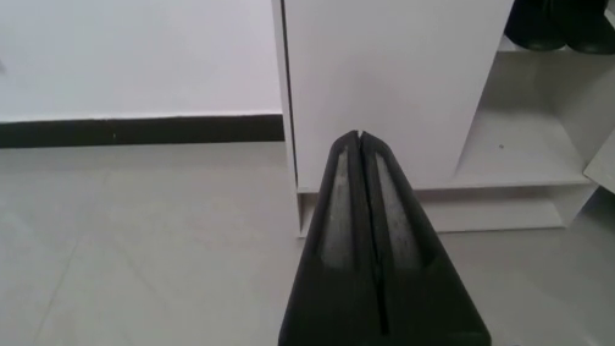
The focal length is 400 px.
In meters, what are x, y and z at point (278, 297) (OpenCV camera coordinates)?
(-0.039, 0.174, 0.565)

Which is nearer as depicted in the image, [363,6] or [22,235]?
[363,6]

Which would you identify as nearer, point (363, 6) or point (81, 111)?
point (363, 6)

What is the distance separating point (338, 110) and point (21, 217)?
22.21 inches

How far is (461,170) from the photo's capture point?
54.7 cm

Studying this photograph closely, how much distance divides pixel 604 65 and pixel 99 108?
0.771m

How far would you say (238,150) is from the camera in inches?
28.72

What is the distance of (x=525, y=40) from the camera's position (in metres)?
0.429

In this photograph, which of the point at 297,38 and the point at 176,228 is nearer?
the point at 297,38

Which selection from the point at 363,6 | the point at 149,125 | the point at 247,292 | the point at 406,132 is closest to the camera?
the point at 363,6

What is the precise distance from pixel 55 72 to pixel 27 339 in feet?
1.290

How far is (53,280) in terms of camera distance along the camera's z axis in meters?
0.592

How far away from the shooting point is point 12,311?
56.7 centimetres

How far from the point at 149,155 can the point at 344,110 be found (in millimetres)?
444

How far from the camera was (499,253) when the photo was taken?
0.598 metres

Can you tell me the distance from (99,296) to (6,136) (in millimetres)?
370

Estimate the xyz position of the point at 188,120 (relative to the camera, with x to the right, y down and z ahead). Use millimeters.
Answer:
(-207, -92, 704)

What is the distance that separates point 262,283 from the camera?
1.902 feet

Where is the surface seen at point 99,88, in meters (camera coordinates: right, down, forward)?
(-0.343, -0.139, 0.667)

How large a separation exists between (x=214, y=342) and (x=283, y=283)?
0.119m

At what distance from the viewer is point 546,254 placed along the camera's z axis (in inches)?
23.42

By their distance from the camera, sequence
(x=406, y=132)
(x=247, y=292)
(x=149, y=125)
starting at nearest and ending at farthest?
(x=406, y=132) → (x=247, y=292) → (x=149, y=125)

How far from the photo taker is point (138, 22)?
0.587 m
